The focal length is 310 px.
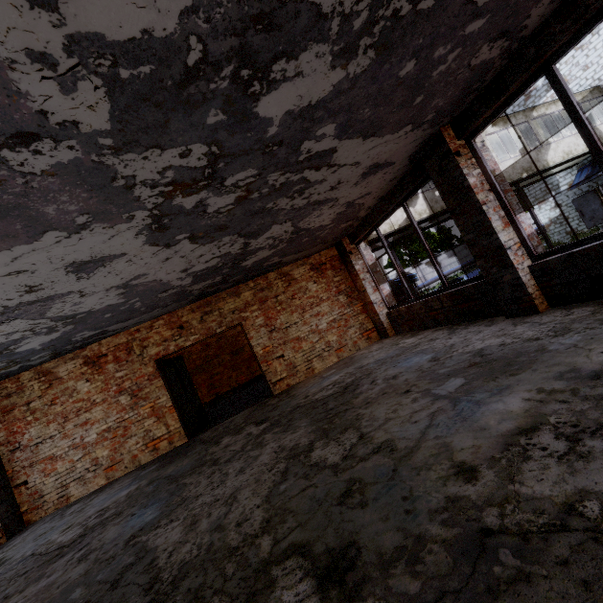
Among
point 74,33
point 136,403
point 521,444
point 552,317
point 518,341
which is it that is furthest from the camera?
point 136,403

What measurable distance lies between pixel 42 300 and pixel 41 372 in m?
4.36

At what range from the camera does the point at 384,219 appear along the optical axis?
7388 millimetres

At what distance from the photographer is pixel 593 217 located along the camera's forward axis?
19334 mm

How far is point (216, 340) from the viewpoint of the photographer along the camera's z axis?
55.7 feet

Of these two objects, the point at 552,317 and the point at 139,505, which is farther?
the point at 139,505

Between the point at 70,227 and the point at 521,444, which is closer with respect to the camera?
the point at 521,444

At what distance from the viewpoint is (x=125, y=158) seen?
8.36 feet

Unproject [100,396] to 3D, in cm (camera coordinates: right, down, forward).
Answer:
(-492, 232, 750)

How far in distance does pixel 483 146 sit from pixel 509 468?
4918 millimetres

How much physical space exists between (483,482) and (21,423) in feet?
30.6

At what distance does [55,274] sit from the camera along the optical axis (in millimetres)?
3781

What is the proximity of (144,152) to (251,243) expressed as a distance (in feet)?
11.1

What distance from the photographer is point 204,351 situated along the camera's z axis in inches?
659

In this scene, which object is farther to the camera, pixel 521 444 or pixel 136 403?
pixel 136 403

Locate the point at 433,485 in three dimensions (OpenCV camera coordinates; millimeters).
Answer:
(871, 1214, 2026)

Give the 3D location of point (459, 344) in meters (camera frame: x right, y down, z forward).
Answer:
(2.52, 0.69, 4.90)

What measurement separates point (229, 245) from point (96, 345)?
16.0ft

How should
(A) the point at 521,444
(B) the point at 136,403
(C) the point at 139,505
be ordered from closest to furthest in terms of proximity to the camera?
(A) the point at 521,444 < (C) the point at 139,505 < (B) the point at 136,403

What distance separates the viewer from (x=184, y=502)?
3772 millimetres

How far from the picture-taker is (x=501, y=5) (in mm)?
2824

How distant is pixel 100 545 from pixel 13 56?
15.8 feet

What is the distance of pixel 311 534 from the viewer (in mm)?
2120
